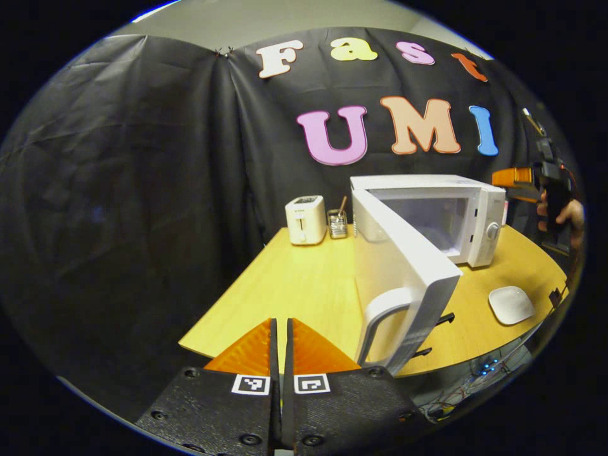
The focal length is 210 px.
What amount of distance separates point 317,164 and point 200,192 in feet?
1.644

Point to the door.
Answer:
(403, 272)

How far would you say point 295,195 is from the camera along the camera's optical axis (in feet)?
3.028

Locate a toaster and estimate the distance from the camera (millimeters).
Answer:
(306,220), 669 millimeters

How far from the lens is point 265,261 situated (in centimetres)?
62.1

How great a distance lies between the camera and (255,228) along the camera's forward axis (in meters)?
0.960

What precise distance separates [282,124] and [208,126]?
1.061 feet

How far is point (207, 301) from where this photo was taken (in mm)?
620

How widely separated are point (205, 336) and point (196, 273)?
1.107ft

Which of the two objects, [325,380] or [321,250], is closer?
[325,380]

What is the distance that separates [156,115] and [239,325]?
732mm

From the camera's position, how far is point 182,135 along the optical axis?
0.535 metres

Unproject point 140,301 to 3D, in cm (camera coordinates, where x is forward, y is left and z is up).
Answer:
(38.7, 44.8, -23.4)

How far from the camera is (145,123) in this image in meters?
0.393

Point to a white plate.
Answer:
(510,304)

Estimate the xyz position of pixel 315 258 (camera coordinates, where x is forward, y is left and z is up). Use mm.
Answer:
(606, -35, -103)

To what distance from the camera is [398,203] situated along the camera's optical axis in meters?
0.406

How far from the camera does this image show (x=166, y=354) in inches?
16.21

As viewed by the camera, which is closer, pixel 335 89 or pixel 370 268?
pixel 370 268

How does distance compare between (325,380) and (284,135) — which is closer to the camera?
(325,380)
